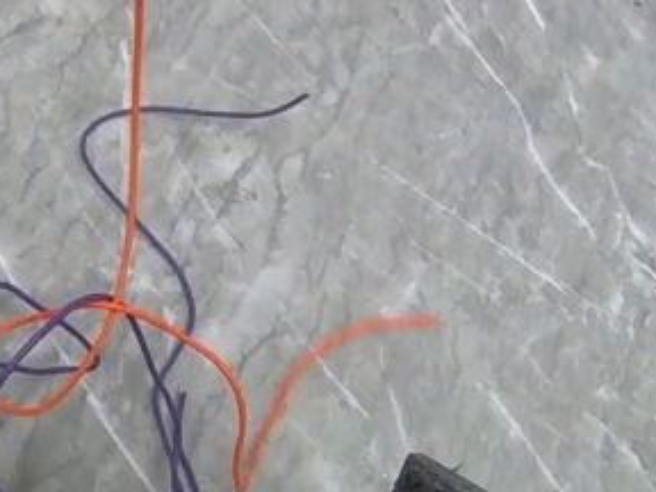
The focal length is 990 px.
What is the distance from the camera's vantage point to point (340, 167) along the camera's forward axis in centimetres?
37.4

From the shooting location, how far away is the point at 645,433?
0.378m

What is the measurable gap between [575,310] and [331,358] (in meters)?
0.108

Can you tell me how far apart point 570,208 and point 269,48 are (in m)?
0.135

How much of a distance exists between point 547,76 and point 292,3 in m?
0.117

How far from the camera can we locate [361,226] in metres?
0.365

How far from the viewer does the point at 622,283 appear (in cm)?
41.0

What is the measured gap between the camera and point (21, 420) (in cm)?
27.3

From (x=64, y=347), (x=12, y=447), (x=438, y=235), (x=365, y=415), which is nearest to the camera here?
(x=12, y=447)

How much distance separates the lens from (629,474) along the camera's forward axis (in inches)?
14.38

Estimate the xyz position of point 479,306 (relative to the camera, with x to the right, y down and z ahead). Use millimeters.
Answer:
(53, 23, 372)

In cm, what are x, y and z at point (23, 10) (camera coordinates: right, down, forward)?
(-10.8, -8.4, 34.5)

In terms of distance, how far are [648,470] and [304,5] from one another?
0.713ft

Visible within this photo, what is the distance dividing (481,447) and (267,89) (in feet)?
0.493

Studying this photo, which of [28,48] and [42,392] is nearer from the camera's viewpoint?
[42,392]

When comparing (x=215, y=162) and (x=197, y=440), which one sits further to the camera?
(x=215, y=162)

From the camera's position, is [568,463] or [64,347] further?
[568,463]

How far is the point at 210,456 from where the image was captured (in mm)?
295

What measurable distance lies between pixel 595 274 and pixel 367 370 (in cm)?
11.6

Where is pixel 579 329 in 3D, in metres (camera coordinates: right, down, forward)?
(0.091, 0.032, 0.388)

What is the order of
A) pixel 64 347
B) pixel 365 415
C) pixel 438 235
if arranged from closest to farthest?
pixel 64 347, pixel 365 415, pixel 438 235

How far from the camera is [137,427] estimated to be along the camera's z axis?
28.8 centimetres

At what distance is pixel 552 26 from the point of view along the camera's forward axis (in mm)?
468
